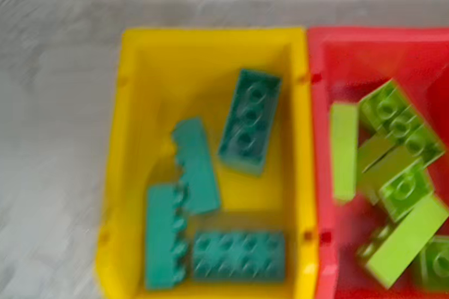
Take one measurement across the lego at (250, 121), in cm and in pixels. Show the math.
True span ≈ 3.1 cm
Opposite edges: (227, 116), (272, 126)
Span in pixels = sqrt((272 - 227)^2 + (126 - 116)^2) = 46 px
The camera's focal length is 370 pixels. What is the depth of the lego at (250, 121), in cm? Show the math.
Distance from the camera = focal length * true span / span in pixels = 370 * 3.1 / 46 = 24.9 cm
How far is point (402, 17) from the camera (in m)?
0.329
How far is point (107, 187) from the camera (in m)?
0.210
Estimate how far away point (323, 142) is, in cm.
21.6
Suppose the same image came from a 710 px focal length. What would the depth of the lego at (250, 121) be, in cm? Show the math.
Distance from the camera = focal length * true span / span in pixels = 710 * 3.1 / 46 = 47.8 cm
